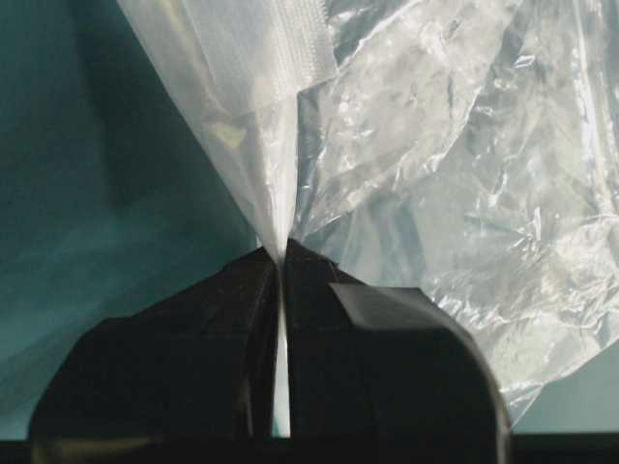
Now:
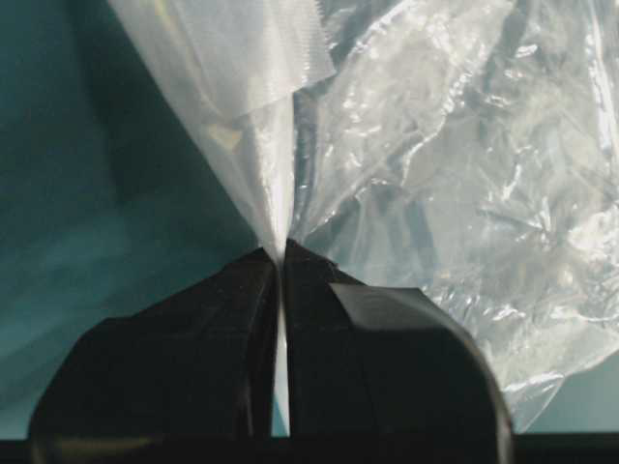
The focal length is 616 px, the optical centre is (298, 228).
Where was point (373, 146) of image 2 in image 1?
[367, 150]
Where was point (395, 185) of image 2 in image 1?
[386, 189]
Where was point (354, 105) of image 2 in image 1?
[350, 109]
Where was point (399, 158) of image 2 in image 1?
[392, 162]
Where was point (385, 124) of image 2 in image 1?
[380, 128]
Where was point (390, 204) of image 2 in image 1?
[381, 208]
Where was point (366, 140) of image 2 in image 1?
[360, 145]
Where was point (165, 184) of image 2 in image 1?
[162, 182]
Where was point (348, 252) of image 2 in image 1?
[340, 255]
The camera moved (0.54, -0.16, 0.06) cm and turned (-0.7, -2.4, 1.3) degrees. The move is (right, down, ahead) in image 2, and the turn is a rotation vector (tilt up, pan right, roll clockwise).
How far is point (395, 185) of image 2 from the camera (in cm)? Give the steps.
Match in image 1: (386, 189)
Lens distortion: small
Without the rotation = (386, 189) rotated by (0.7, 2.4, -1.3) degrees = (412, 179)
Parallax in x = 412 - 395 = 17 px
Pixels from centre = 412 - 298 = 114 px
Depth = (focal length * move right - pixels from centre * move ahead) / parallax = (616 * 0.54 - 114 * 0.06) / 17 = (332.64 - 6.84) / 17 = 325.8 / 17 = 19.2 cm
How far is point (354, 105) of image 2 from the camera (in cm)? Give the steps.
Match in image 1: (350, 109)
Lens distortion: small
Without the rotation = (350, 109) rotated by (0.7, 2.4, -1.3) degrees = (373, 99)
Parallax in x = 373 - 354 = 19 px
Pixels from centre = 373 - 298 = 75 px
Depth = (focal length * move right - pixels from centre * move ahead) / parallax = (616 * 0.54 - 75 * 0.06) / 19 = (332.64 - 4.5) / 19 = 328.14 / 19 = 17.3 cm
